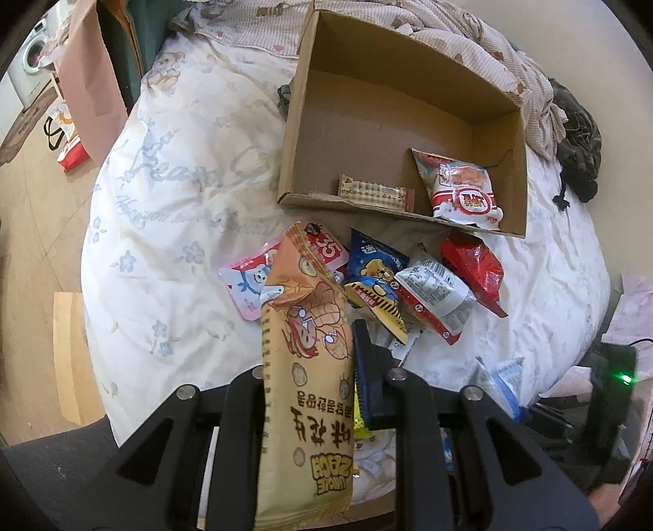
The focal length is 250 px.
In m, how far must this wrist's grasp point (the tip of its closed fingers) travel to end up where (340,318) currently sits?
0.03

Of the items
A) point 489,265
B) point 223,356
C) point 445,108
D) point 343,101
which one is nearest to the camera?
point 223,356

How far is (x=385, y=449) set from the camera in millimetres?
189

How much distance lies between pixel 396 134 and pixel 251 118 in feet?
0.61

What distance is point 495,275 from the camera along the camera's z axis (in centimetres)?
22.8

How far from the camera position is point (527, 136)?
0.48 m

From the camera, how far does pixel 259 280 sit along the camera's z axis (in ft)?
0.69

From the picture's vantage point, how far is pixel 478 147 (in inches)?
11.84

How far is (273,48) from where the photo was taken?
0.35m

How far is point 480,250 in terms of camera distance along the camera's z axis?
23.8 cm

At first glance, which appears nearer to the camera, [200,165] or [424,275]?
[424,275]

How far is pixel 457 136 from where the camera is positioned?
0.992 feet

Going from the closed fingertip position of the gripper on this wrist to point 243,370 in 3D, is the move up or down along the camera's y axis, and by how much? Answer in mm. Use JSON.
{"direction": "down", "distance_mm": 56}

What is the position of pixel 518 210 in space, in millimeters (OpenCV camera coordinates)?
(238, -65, 245)

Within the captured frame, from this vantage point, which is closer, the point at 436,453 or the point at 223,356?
the point at 436,453

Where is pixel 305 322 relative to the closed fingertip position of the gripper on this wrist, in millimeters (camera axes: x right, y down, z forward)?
(-8, -13, -42)

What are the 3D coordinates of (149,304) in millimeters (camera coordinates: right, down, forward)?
(-159, 38, 181)

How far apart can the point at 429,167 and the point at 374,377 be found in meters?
0.26

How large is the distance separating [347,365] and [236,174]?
0.751 ft

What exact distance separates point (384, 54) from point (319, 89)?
0.09 m

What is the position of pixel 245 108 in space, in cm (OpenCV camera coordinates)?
(-11.1, -20.6, 28.0)

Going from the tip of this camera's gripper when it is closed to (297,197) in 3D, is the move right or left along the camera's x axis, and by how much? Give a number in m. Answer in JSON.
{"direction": "left", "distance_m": 0.021}

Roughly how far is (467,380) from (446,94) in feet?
1.17

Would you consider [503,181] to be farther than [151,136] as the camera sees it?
Yes

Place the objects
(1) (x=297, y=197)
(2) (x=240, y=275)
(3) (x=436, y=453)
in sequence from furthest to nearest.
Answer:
1. (2) (x=240, y=275)
2. (1) (x=297, y=197)
3. (3) (x=436, y=453)

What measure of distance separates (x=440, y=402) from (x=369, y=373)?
0.090 ft

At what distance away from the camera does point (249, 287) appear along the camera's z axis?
20.5 cm
